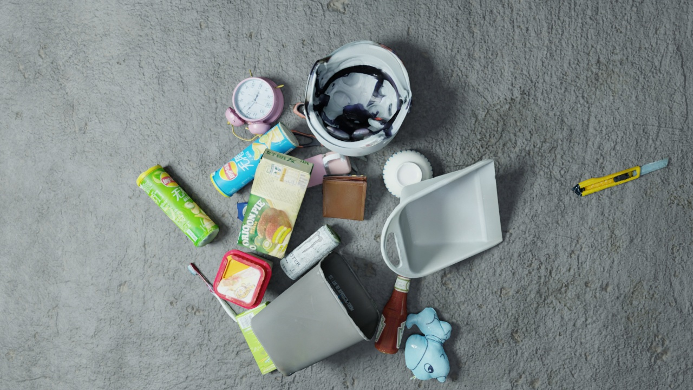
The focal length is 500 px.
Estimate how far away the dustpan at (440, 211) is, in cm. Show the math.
Opposite edges: (380, 242), (498, 203)
Physical span parallel to the image plane ≈ 26.7 cm
Apparent span = √((498 - 380)² + (242 - 203)²) = 124 px
Distance from the camera = focal length · physical span / apparent span = 500 · 26.7 / 124 = 107.7 cm
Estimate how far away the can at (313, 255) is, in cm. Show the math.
Opposite edges: (284, 272), (334, 232)
Physical span parallel to the image plane ≈ 15.1 cm
Apparent span = √((334 - 284)² + (272 - 232)²) = 64 px
Distance from the camera = focal length · physical span / apparent span = 500 · 15.1 / 64 = 118.0 cm
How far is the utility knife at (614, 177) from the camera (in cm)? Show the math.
Opposite edges: (573, 192), (668, 160)
Physical span parallel to the image plane ≈ 22.4 cm
Apparent span = √((668 - 573)² + (192 - 160)²) = 100 px
Distance from the camera = focal length · physical span / apparent span = 500 · 22.4 / 100 = 112.0 cm
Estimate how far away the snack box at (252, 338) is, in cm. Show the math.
Opposite edges: (248, 309), (275, 370)
Physical span parallel to the image plane ≈ 16.0 cm
Apparent span = √((275 - 248)² + (370 - 309)²) = 67 px
Distance from the camera = focal length · physical span / apparent span = 500 · 16.0 / 67 = 119.4 cm
